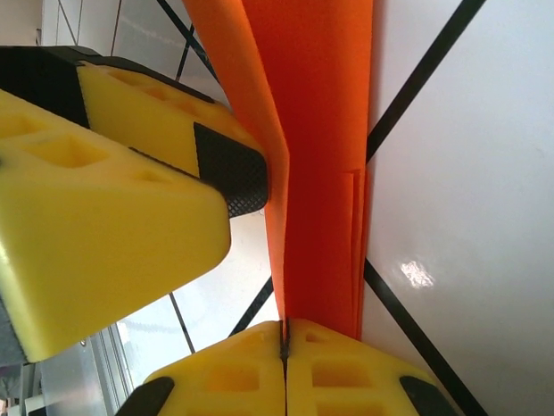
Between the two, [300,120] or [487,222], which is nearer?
[487,222]

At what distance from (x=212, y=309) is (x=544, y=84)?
0.123 metres

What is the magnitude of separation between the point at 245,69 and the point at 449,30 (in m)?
0.046

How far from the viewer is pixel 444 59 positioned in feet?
0.214

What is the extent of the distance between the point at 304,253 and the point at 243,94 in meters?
0.045

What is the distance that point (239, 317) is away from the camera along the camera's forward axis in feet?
0.406

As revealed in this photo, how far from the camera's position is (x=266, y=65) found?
0.086 m

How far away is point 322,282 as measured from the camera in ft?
0.281

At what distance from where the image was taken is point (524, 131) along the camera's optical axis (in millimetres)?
56

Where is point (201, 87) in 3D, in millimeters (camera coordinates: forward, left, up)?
(137, 30, 47)

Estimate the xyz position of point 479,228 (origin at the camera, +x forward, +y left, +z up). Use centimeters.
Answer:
(6.2, -3.6, -0.4)

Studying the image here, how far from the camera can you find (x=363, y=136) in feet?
0.254

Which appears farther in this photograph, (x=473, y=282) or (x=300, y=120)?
(x=300, y=120)

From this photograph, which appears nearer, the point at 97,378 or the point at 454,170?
the point at 454,170

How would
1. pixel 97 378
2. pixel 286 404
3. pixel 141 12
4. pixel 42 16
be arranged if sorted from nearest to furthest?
pixel 286 404 < pixel 141 12 < pixel 97 378 < pixel 42 16

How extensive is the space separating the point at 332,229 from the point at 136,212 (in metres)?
0.044

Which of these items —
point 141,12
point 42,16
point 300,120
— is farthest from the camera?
point 42,16

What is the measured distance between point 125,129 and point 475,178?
8.9 cm

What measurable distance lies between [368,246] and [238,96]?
5.4cm

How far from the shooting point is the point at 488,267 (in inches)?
2.42

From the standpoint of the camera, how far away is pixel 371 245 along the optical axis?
0.080 m

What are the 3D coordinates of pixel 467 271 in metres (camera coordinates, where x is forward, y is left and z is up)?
(0.064, -0.035, -0.012)

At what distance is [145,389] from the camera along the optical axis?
61 mm
